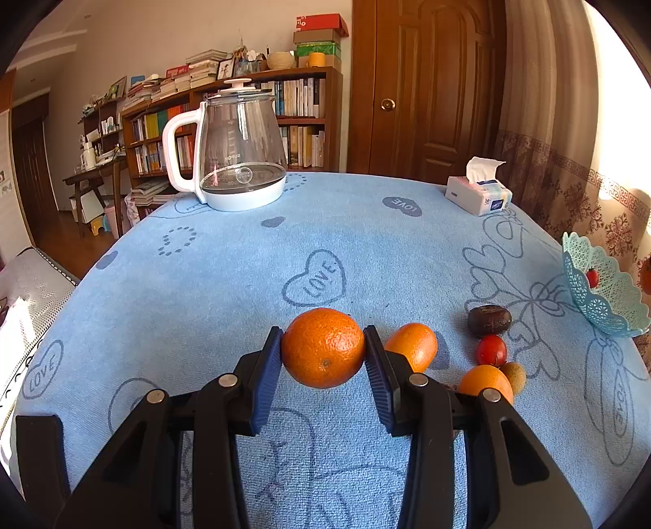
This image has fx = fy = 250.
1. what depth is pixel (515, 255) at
Somewhere near 28.8 cm.
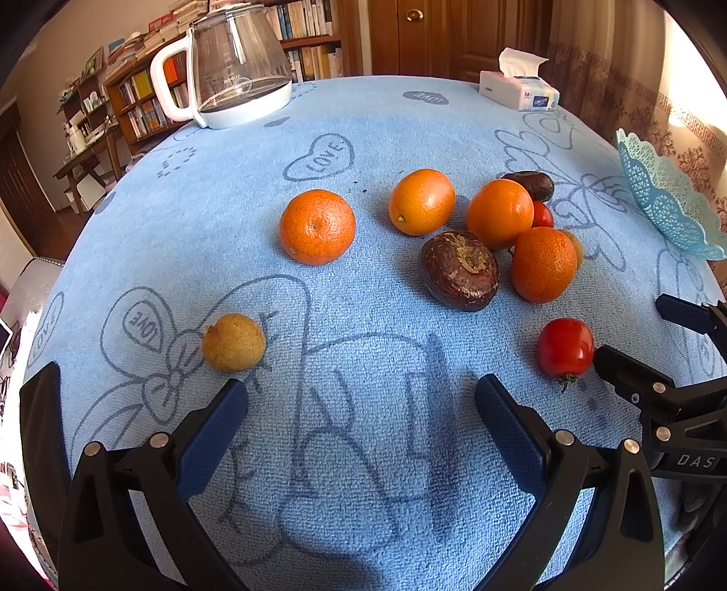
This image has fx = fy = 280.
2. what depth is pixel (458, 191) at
Somewhere near 18.4 cm.
